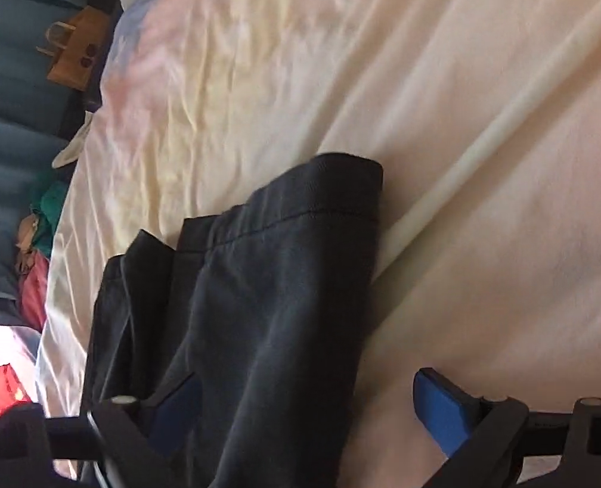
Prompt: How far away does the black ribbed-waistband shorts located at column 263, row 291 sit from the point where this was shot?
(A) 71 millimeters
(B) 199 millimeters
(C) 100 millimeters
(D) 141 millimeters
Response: B

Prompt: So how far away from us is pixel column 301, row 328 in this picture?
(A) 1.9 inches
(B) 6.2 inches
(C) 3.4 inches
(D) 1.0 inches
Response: B

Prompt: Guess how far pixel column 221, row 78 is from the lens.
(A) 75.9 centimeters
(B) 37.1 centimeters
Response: B

